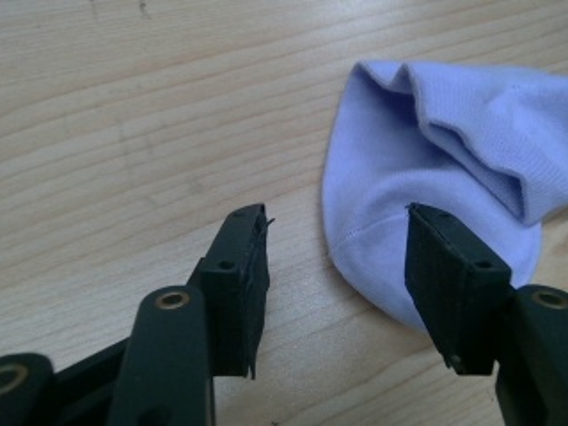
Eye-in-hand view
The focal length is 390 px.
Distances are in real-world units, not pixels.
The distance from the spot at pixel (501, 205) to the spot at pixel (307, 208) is 6.4 cm.
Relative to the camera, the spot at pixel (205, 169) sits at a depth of 14.0 cm.
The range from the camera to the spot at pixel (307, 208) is 13.5 cm.
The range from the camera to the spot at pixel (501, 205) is 12.3 cm.
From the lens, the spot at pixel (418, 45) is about 17.1 cm away.
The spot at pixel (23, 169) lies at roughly 13.7 cm from the camera.
